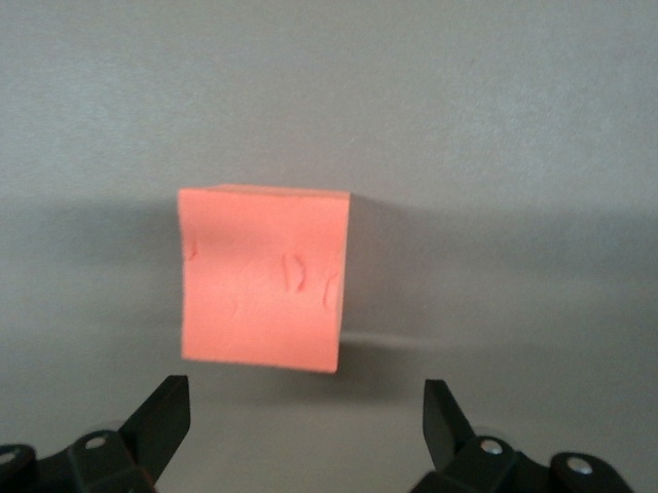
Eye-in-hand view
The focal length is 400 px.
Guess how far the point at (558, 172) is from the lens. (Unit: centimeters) 18.0
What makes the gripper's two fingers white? They're black, not white.
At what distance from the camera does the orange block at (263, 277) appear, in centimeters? 13.5
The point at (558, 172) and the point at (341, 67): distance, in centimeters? 10.9
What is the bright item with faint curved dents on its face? An orange-pink block
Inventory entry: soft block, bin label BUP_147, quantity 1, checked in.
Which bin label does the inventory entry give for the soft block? The bin label is BUP_147.
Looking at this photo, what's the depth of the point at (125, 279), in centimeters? 20.1
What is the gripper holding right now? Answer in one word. Nothing
